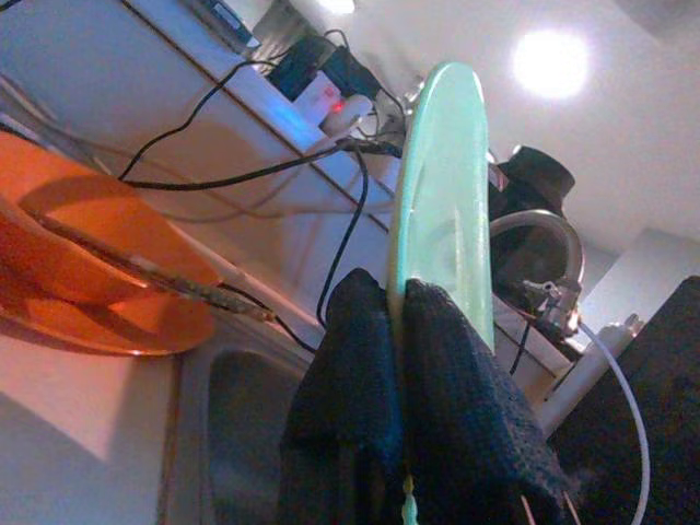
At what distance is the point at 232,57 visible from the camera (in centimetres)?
45.8

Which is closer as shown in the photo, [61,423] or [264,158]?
[61,423]

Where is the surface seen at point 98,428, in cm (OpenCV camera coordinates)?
(-13.7, 8.6, 24.0)

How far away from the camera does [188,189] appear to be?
19.79 inches

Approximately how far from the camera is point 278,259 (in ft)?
1.895

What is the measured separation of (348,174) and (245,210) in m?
0.134

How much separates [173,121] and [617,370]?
549mm

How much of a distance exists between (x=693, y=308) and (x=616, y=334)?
0.097 meters

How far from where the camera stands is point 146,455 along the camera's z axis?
248 mm

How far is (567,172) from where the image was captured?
2.466 feet

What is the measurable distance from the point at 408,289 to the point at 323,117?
1.688 ft

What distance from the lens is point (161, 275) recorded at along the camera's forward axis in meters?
0.300

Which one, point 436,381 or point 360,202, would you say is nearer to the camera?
point 436,381

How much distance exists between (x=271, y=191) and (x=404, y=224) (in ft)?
1.537

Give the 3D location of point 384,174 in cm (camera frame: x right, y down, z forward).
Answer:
(4.3, -11.8, 54.0)

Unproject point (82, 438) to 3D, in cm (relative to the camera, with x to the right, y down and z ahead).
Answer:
(-13.8, 8.6, 22.7)

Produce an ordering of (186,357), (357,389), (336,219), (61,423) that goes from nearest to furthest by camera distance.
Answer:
1. (357,389)
2. (61,423)
3. (186,357)
4. (336,219)

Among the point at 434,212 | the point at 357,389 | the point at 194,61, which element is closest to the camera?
the point at 357,389

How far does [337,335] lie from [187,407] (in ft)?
0.927

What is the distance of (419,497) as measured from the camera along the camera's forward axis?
6.4 cm

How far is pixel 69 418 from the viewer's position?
0.232 m

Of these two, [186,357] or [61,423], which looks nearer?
[61,423]

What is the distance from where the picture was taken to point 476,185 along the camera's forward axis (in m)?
0.190
